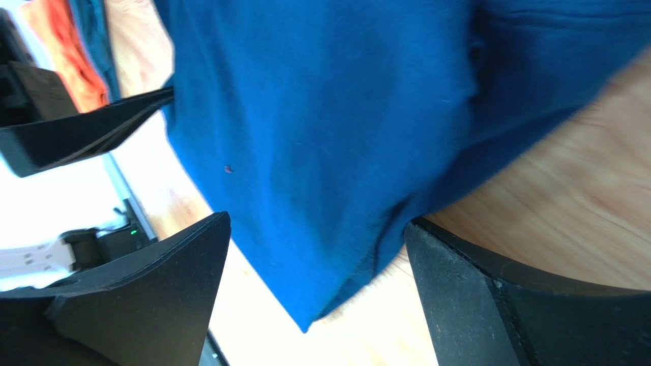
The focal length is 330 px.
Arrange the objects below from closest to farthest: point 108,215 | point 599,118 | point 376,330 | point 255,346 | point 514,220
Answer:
point 599,118 < point 514,220 < point 376,330 < point 255,346 < point 108,215

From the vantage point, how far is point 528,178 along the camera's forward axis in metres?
0.111

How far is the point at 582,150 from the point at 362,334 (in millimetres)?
158

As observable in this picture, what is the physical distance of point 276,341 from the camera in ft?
0.992

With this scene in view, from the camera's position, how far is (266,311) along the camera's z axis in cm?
30.4

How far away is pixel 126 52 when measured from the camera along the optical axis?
43.8cm

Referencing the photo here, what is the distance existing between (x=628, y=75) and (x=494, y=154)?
3.8cm

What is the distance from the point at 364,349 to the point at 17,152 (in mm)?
211

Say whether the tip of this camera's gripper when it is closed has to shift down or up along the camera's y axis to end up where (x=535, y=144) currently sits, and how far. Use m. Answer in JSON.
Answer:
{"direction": "up", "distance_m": 0.029}

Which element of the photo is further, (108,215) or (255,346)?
(108,215)

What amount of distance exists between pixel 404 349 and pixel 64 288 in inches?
6.45

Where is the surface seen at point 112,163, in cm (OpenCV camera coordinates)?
(-47.3, -4.2, 73.8)

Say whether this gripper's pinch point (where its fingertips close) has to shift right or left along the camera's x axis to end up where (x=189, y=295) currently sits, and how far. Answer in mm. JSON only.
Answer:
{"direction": "left", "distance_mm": 41}

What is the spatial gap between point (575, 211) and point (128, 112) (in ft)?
0.748

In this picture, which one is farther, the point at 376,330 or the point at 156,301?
the point at 376,330

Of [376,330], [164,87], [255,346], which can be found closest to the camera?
[376,330]

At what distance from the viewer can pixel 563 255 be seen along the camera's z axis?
0.109 m

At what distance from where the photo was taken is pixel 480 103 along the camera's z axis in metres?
0.101

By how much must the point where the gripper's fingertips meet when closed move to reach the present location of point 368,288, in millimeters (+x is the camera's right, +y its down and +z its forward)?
(28, 44, 38)

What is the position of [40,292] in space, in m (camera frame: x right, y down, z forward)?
(-0.049, 0.019, 0.057)

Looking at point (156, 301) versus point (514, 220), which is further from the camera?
point (514, 220)

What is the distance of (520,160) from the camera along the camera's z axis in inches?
4.41

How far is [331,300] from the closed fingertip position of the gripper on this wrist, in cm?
6.4

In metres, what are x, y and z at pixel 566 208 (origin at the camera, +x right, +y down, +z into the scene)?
(0.079, 0.008, 0.105)

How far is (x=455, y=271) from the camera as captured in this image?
3.90 inches

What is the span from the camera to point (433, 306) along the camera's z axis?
0.119m

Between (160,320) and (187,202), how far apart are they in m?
0.333
